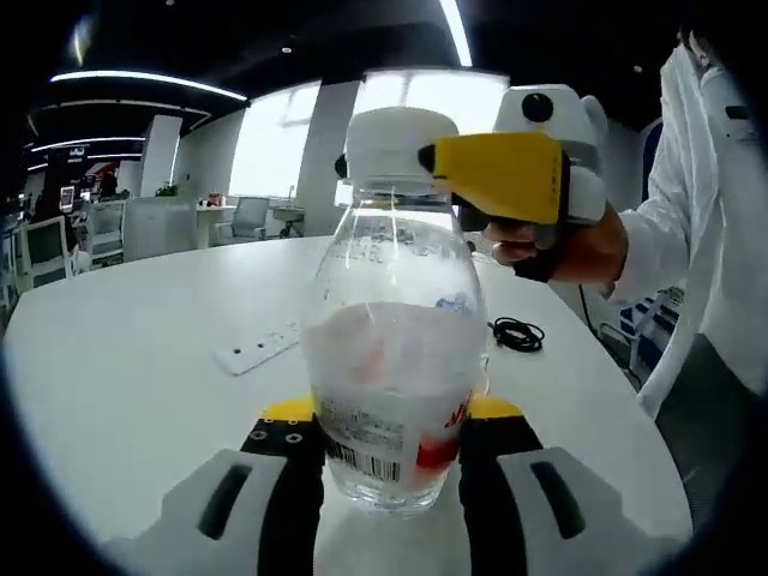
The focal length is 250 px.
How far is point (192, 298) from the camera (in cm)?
34.8
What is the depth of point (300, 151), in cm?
289.4
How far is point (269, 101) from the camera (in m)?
2.92
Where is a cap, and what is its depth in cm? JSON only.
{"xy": [394, 142], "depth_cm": 5.1}
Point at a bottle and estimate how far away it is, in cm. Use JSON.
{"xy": [394, 361], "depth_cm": 6.5}
